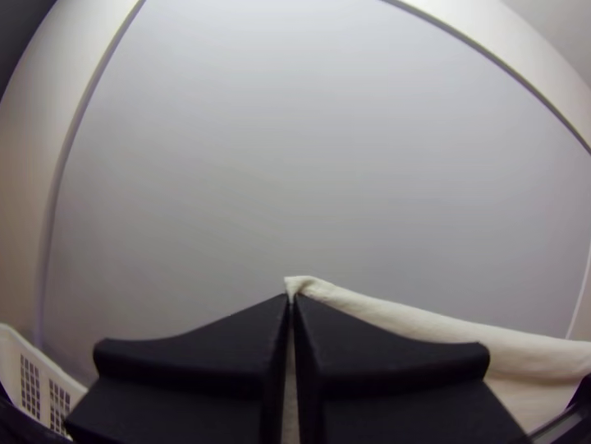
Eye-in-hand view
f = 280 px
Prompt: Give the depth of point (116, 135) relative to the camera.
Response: 600 mm, roughly.

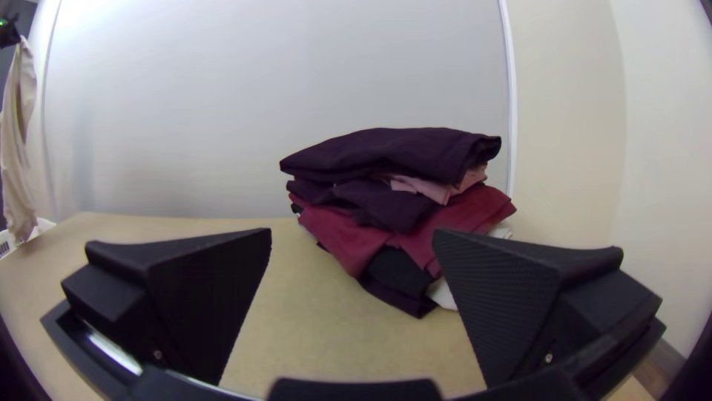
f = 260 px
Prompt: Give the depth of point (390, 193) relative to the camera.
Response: 292 mm, roughly.

